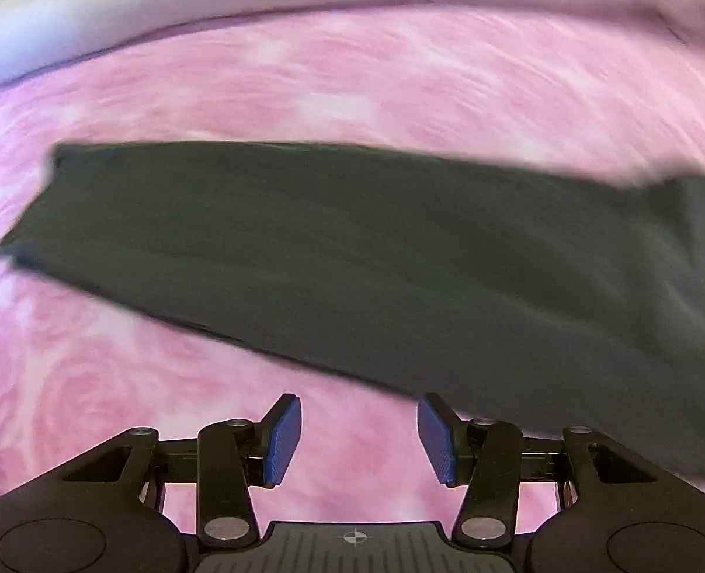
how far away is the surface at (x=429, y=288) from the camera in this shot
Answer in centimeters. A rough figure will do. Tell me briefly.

Somewhere near 29 cm.

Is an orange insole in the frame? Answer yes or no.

no

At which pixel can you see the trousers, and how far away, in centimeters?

(x=414, y=267), 30 cm

